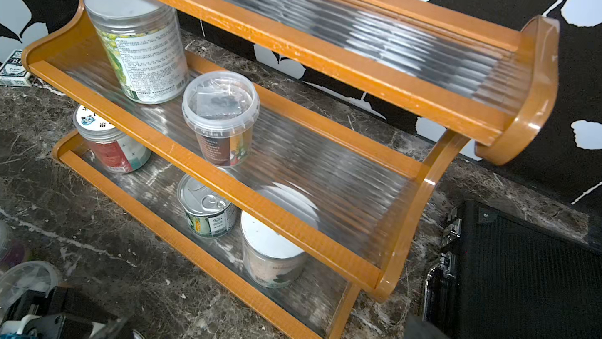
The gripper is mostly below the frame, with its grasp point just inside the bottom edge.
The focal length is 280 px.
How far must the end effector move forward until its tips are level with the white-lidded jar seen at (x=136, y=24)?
The white-lidded jar seen at (x=136, y=24) is 22.9 centimeters ahead.
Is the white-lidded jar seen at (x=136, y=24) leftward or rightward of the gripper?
That's left.
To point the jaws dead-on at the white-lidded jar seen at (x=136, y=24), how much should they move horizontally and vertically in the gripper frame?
In the tool frame, pointing the fingers straight at the white-lidded jar seen at (x=136, y=24) calls for a shift of 12.3 centimeters to the left and 8.7 centimeters up.
